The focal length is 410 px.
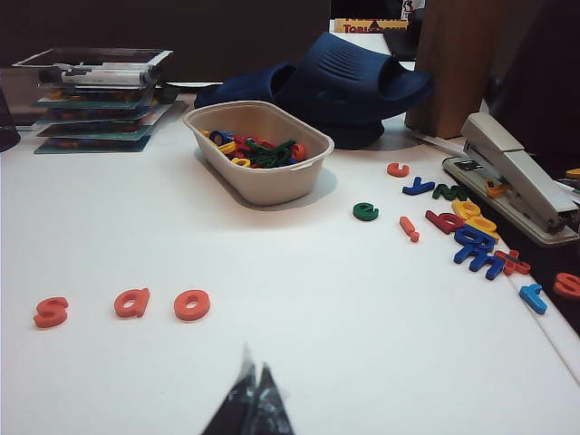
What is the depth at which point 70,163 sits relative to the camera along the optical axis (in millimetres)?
479

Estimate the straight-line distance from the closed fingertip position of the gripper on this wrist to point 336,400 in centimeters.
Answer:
15.8

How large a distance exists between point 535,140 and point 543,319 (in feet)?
0.99

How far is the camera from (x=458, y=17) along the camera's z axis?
460 mm

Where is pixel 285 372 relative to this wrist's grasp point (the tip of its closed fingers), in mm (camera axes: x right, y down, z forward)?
(3, 57, 154)

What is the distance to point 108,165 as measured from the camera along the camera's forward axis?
478mm

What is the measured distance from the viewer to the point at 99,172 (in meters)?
0.46

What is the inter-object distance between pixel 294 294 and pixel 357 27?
3.368ft

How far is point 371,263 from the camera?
33.5 cm

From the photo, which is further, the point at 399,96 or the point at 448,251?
the point at 399,96

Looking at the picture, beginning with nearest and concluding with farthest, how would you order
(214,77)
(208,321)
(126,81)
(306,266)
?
1. (208,321)
2. (306,266)
3. (126,81)
4. (214,77)

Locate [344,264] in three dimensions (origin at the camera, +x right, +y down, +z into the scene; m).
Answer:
(0.040, 0.039, 0.334)

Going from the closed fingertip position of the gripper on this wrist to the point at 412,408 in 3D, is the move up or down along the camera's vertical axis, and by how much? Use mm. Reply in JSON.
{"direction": "down", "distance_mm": 70}

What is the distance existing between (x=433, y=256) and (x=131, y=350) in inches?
9.39

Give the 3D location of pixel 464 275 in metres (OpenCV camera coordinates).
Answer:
(0.132, 0.047, 0.323)

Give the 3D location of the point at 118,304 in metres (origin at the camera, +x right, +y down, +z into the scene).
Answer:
(-0.123, 0.062, 0.288)

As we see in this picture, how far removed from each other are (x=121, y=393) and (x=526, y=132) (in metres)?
0.52

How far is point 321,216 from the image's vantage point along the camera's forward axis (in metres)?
0.39

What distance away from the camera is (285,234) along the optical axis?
1.203 feet

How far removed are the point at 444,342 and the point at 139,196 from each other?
315 millimetres

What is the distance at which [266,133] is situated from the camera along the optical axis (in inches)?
20.24

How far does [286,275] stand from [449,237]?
0.498ft

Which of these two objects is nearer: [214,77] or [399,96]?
[399,96]

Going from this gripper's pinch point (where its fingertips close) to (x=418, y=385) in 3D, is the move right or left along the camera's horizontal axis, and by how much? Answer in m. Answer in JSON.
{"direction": "right", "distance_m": 0.081}

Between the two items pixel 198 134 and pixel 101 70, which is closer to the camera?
pixel 198 134

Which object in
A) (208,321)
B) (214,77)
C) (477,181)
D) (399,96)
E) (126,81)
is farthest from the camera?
(214,77)

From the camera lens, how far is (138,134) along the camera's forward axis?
1.693 ft
